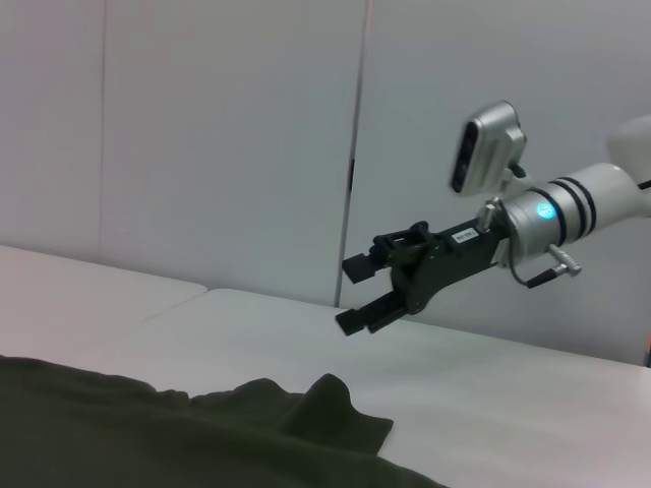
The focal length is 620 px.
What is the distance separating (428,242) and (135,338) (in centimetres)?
34.1

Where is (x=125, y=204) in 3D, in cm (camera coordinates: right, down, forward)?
(-28.8, -6.5, 93.0)

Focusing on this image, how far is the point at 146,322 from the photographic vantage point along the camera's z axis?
2.354 feet

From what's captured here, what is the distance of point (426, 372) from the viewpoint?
2.131 ft

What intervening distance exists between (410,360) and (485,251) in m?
0.191

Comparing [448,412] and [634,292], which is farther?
[634,292]

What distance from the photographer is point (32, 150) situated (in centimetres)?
95.8

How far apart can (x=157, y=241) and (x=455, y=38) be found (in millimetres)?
503

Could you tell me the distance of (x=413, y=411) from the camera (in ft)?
1.822

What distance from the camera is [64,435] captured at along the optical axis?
0.455 metres

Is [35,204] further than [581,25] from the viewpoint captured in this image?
Yes

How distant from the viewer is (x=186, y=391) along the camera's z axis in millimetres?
549

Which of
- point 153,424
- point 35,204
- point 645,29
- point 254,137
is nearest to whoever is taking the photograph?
point 153,424

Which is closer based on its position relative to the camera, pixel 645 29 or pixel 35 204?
pixel 645 29

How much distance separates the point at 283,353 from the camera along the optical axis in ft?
2.180

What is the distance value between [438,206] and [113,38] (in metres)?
0.515

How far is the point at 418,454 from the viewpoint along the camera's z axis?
481mm

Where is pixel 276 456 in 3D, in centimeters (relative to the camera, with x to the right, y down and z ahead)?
(-3.0, 14.8, 44.1)

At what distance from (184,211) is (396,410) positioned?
18.91 inches

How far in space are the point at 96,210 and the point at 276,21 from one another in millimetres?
394

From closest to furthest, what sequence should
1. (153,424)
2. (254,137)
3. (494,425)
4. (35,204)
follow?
1. (153,424)
2. (494,425)
3. (254,137)
4. (35,204)

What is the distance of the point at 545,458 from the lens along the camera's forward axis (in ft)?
1.624

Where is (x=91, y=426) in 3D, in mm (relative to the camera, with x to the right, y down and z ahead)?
(-171, 134, 471)
